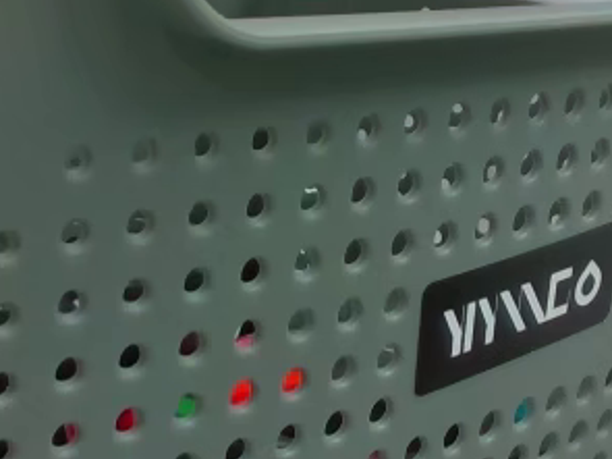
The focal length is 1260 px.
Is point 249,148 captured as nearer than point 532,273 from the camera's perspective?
Yes

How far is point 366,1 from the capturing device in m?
0.486

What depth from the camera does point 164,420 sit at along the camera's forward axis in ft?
0.613

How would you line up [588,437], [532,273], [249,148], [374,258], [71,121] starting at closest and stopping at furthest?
[71,121], [249,148], [374,258], [532,273], [588,437]

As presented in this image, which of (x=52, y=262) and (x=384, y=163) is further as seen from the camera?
(x=384, y=163)

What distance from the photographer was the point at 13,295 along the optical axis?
0.538ft

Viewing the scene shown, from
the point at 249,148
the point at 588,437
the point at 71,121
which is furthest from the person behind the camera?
the point at 588,437

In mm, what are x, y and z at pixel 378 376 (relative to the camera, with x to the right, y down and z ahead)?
(12, 25, 214)

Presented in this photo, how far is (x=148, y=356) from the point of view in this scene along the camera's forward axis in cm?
18.1

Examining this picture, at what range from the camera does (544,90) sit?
22.0 cm

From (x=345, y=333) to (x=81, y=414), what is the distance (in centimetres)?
4.9

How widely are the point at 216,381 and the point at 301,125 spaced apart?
0.134 feet

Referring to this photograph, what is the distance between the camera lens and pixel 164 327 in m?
0.181

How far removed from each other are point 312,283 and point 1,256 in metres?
0.055

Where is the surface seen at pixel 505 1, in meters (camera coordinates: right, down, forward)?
(0.070, -0.081, 0.454)

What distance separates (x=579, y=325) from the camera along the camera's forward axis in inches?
9.94

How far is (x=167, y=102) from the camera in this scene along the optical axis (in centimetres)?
16.8

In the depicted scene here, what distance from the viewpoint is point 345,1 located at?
49.0cm

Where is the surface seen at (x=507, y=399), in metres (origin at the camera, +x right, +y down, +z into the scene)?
(0.038, 0.033, 0.243)

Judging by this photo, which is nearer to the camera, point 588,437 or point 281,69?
point 281,69

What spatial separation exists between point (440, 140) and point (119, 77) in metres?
0.064

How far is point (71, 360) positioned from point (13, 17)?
4.9 cm
